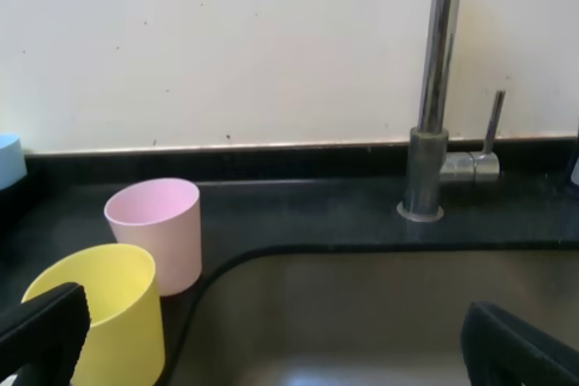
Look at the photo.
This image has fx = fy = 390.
Where in the image do you see a faucet, and how far from the camera (in centimeters)?
(436, 91), 36.1 cm
Quick check: fingertips to the pink cup, along the approach axis, how far? (in centimeters) Reply in plain English.
Looks like 15.9 cm.
